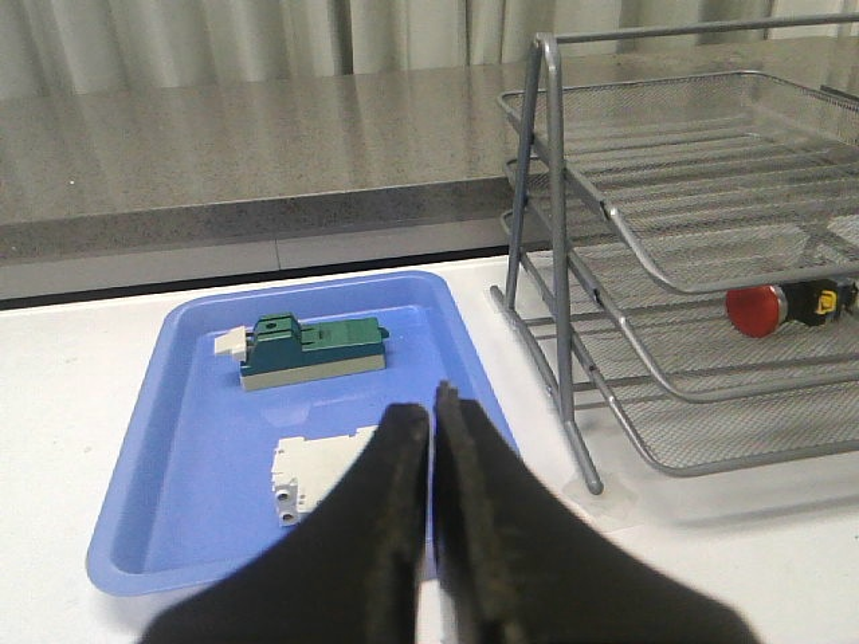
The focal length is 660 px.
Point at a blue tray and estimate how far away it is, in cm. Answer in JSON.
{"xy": [185, 515], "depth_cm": 43.3}
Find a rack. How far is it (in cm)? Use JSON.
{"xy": [673, 191], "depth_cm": 52.4}
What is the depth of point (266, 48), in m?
1.18
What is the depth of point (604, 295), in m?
0.40
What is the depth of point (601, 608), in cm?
6.1
